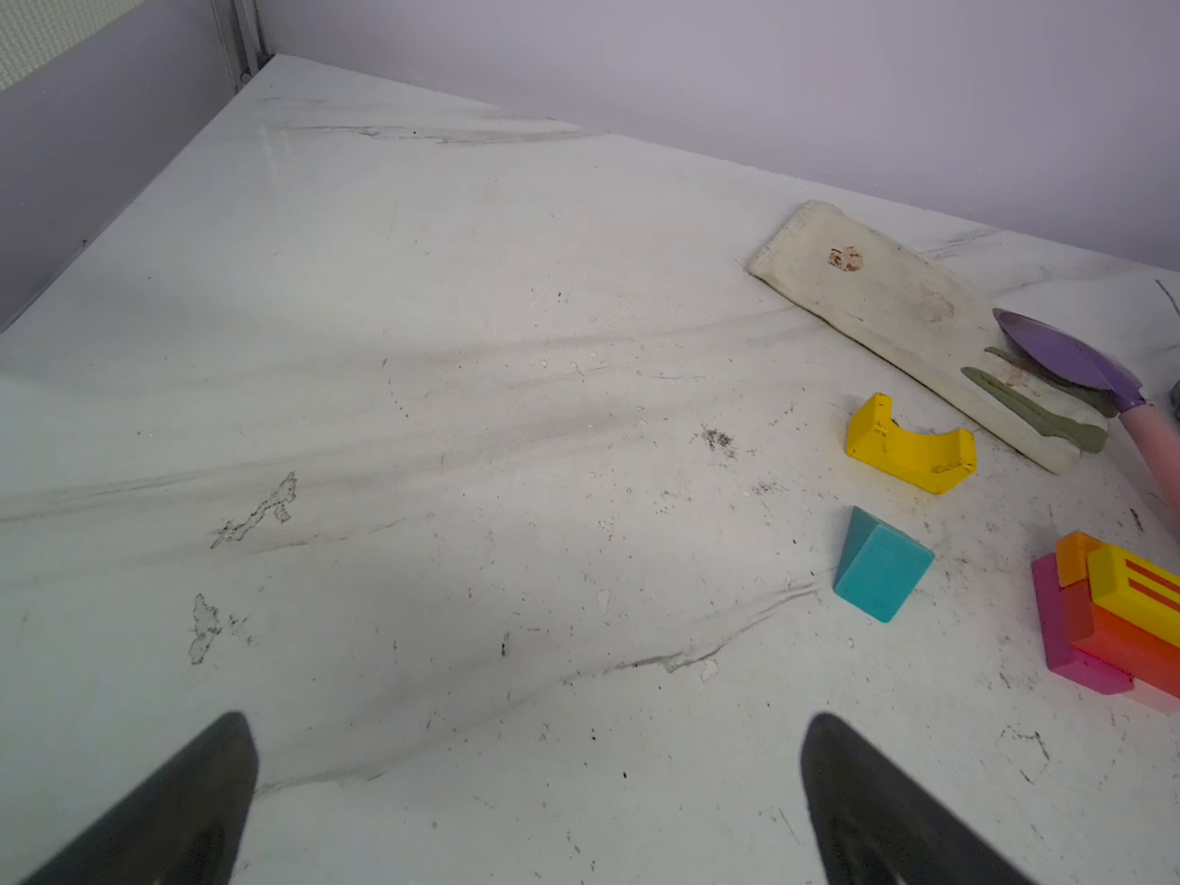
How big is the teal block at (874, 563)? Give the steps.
True size ≈ 4.1 cm
Opposite edges: (850, 602), (896, 529)
Apparent size = √((896 - 850)² + (602 - 529)²) = 86 px
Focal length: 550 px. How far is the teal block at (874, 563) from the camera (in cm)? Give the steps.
Distance = focal length · true size / apparent size = 550 · 4.1 / 86 = 26.2 cm
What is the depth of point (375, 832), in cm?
20.4
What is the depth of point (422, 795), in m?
0.213
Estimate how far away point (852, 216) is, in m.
0.485
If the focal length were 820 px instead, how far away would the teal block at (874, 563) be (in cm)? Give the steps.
Distance = focal length · true size / apparent size = 820 · 4.1 / 86 = 39.1 cm
